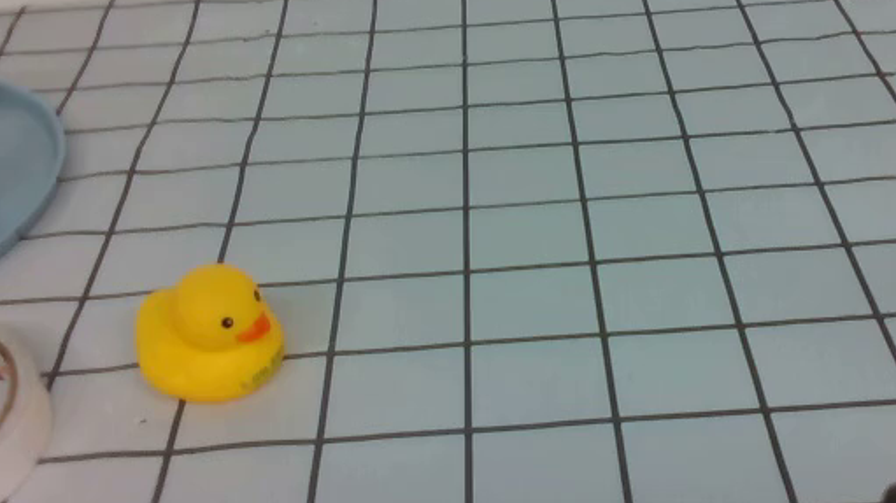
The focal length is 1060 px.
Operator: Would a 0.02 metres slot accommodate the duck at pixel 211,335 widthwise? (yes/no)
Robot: no
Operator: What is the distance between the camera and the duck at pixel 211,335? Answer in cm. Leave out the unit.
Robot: 31.8
